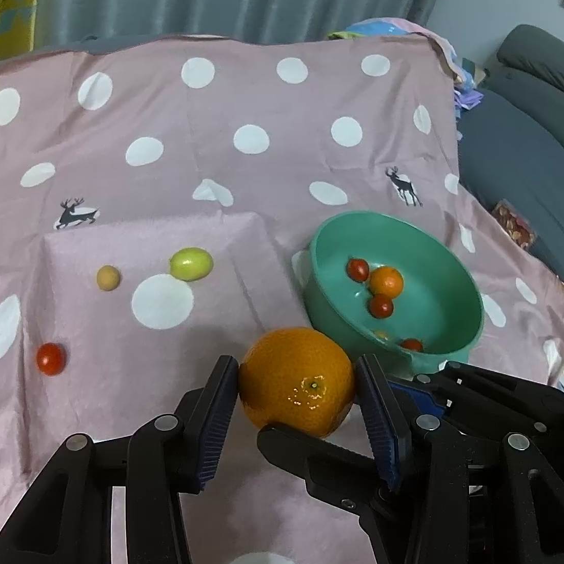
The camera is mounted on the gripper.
[INFO] true width of the green fruit at pixel x=192, y=264: 4.8 cm.
[INFO] distance camera to the orange at pixel x=295, y=375: 10.3 cm.
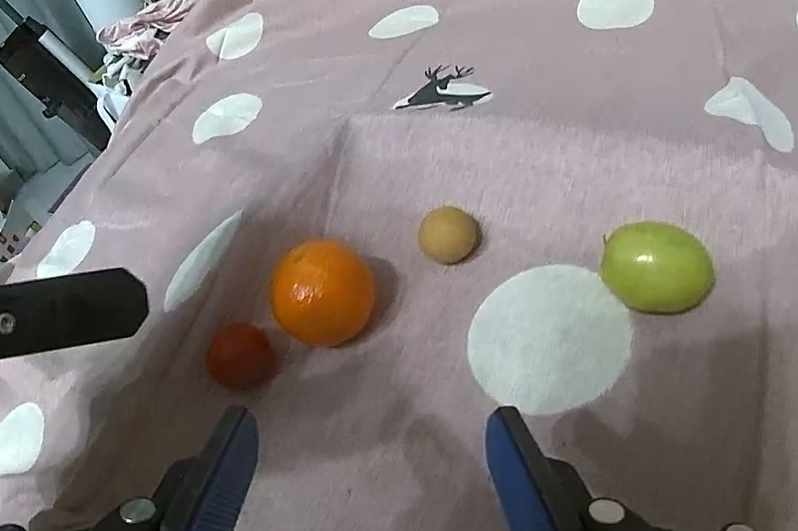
[INFO] true width of the orange at pixel x=324, y=286: 4.5 cm.
[INFO] distance camera to the orange at pixel x=324, y=286: 19.5 cm.
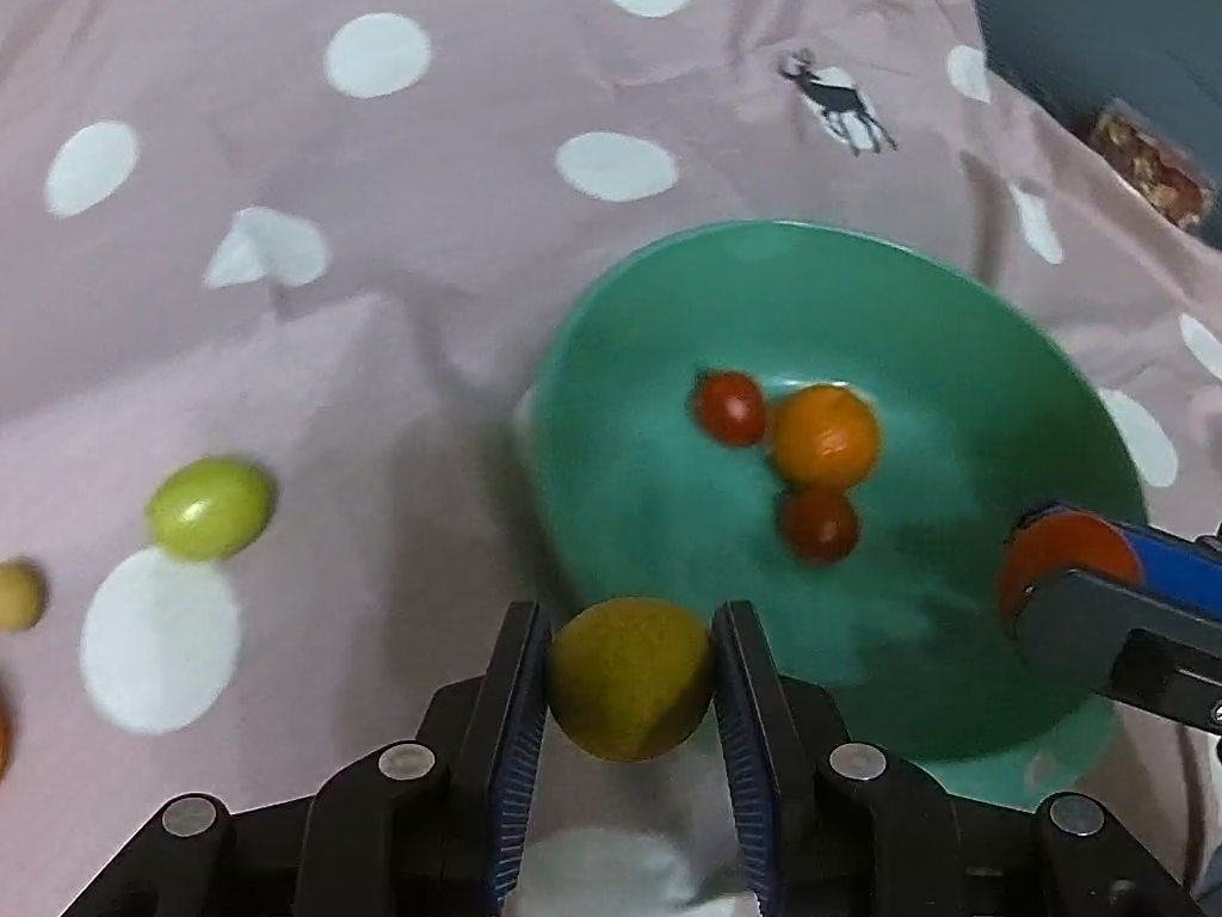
[INFO] true width of the red tomato at pixel x=729, y=406: 2.9 cm.
[INFO] distance camera to the yellow fruit at pixel x=629, y=670: 10.5 cm.
